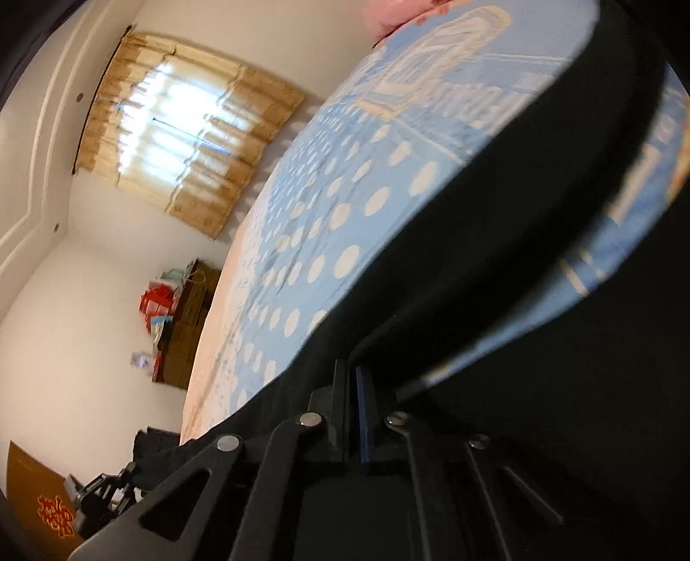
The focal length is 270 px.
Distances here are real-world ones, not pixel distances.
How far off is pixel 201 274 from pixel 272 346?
2438 mm

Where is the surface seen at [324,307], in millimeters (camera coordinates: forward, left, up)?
(215, 19, -8)

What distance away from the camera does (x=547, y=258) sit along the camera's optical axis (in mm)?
82

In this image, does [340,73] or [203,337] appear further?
[340,73]

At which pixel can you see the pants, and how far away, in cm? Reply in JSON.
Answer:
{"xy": [495, 267], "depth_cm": 9.2}

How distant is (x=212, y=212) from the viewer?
2.054 metres

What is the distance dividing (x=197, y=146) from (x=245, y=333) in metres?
2.098

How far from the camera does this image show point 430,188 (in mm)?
163

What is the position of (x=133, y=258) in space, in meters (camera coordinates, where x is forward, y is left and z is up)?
(2.157, 2.326, 0.432)

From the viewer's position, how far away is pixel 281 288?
0.323 metres

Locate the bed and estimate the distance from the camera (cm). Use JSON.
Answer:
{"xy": [345, 194], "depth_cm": 28.0}

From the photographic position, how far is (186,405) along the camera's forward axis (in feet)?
2.046

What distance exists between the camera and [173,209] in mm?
1939

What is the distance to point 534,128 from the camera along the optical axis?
9.0 cm

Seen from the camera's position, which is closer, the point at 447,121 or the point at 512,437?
the point at 512,437

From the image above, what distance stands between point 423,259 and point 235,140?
220.5cm

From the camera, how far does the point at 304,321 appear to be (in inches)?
9.32

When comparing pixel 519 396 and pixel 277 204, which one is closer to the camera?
pixel 519 396

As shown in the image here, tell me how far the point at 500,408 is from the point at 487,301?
4.1 cm
